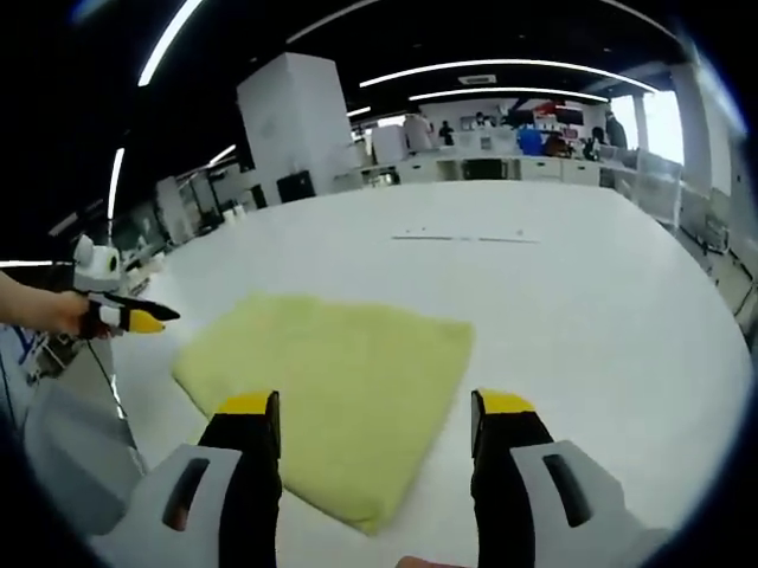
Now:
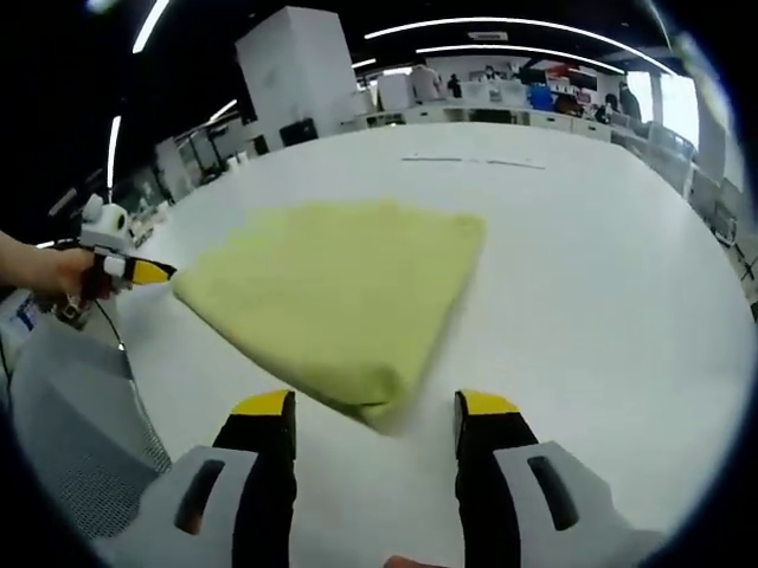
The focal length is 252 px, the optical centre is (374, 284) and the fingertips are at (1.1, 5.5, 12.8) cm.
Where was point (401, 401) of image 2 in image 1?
[387, 516]
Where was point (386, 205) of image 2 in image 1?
[376, 307]
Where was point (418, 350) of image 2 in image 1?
[402, 475]
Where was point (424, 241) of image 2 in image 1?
[410, 358]
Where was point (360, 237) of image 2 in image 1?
[348, 347]
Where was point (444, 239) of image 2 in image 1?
[430, 355]
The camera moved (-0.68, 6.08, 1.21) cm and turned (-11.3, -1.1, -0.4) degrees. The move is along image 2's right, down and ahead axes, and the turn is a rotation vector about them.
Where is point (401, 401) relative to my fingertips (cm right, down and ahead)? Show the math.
In image 1: (387, 516)
Lens distortion: too large to triangulate
Estimated depth ≈ 12.3 cm
Right of the camera ≈ 1.4 cm
Down from the camera ≈ 6.2 cm
From the fingertips = (right, down, depth) - fingertips = (1.4, 6.2, 12.3) - (1.1, 5.5, 12.8) = (0.3, 0.7, -0.5) cm
Is that point where the fingertips would close? yes
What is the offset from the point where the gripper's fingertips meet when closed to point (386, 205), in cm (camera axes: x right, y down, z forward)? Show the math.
In image 1: (376, 307)
Lens distortion: small
With the camera's turn undone = (376, 307) rotated by (11.3, 1.1, 0.4) degrees = (381, 257)
Shift in y = 257 - 205 = 52 px
Pixels from centre = 257 - 284 = -27 px
Depth = (focal length * move down - pixels from centre * move ahead) / shift = (252 * 6.08 - (-27) * 1.21) / 52 = (1532.16 - (-32.67)) / 52 = 1564.83 / 52 = 30.1 cm
Right of the camera ≈ 1.5 cm
Down from the camera ≈ -9.8 cm
From the fingertips = (right, down, depth) - fingertips = (1.5, -9.8, 30.1) - (1.1, 5.5, 12.8) = (0.4, -15.3, 17.3) cm
Is that point where the fingertips would close? no
